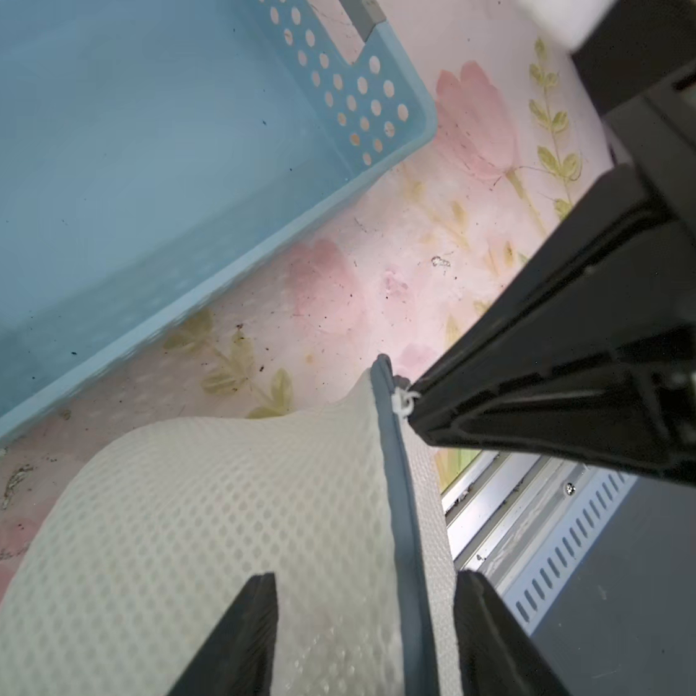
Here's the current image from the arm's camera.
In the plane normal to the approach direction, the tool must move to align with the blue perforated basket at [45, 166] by 178 mm left and 74 mm up.
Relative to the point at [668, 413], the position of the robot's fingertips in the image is lower.
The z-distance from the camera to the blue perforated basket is 232 mm.
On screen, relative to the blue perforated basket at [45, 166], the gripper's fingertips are lower.
